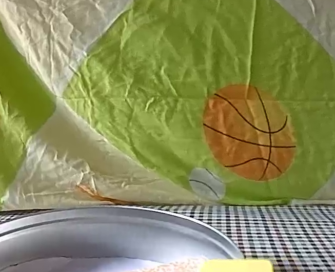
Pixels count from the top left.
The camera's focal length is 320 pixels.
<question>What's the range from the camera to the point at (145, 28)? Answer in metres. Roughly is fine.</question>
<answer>0.49m or so.</answer>
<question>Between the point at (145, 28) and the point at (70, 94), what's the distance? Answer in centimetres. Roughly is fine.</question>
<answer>approx 16cm</answer>
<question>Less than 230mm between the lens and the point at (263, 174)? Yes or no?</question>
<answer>No.</answer>
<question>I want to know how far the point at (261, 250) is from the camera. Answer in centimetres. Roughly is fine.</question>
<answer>Roughly 35cm.</answer>
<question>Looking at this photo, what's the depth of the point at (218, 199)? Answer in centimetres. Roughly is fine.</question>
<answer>Depth: 53cm.</answer>
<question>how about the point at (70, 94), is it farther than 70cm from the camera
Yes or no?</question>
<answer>No.</answer>
